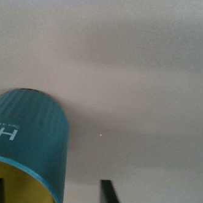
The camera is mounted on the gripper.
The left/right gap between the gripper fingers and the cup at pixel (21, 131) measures 0.018 m to the left.
